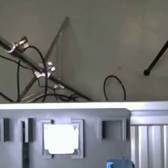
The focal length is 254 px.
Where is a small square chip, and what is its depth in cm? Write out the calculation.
Pixel: (60, 139)
Opposite edges: (44, 139), (78, 139)
Apparent size = 78 - 44 = 34 px
Real size ≈ 5.1 cm
Distance = focal length · real size / apparent size = 254 · 5.1 / 34 = 38.1 cm
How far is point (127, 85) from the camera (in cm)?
122.2
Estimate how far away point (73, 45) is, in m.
1.226
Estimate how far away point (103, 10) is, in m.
1.233
